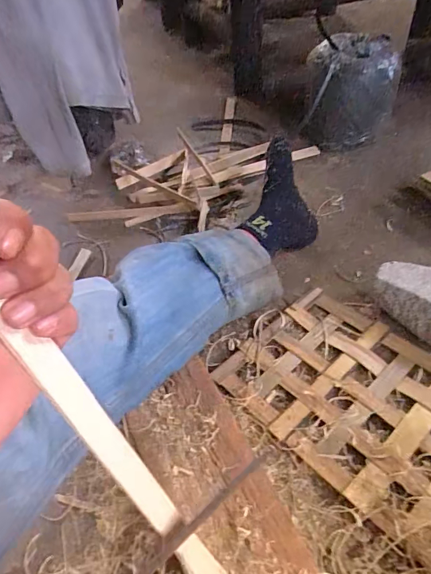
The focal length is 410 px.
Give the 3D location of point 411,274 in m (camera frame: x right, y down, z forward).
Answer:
(0.271, -0.017, 0.574)

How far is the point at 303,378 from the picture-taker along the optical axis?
0.544 metres

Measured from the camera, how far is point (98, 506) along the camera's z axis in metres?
0.462

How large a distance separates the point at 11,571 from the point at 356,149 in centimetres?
92.9

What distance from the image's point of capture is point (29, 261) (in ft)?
0.631

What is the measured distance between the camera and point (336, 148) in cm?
91.8

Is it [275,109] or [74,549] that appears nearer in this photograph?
[74,549]

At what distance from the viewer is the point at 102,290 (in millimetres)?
451

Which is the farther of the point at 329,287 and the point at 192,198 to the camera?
the point at 192,198

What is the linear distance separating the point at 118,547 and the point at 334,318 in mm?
397

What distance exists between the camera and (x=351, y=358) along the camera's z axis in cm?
55.5

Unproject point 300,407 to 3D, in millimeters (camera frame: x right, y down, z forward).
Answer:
(105, 149, 513)

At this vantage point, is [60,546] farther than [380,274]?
No

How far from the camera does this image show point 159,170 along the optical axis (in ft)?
3.020

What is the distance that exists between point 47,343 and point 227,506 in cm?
28.3

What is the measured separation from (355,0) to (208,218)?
83.1 centimetres

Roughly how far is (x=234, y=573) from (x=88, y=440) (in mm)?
228

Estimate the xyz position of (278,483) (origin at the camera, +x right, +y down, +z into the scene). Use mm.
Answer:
(71, 221, 467)

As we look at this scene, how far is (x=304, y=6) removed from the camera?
126.7 cm

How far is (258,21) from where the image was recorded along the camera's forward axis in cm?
134.6

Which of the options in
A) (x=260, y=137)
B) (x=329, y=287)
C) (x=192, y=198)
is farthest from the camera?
(x=260, y=137)

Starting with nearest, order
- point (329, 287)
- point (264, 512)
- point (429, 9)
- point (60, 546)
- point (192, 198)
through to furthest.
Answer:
point (264, 512)
point (60, 546)
point (329, 287)
point (192, 198)
point (429, 9)

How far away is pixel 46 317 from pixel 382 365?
46.4cm
